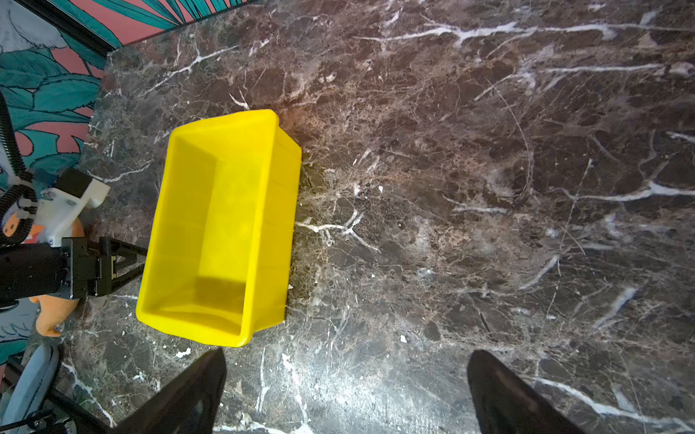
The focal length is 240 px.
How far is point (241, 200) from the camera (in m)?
0.35
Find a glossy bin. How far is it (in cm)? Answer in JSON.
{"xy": [213, 290], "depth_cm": 34.4}
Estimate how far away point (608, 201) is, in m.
0.21
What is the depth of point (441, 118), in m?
0.27
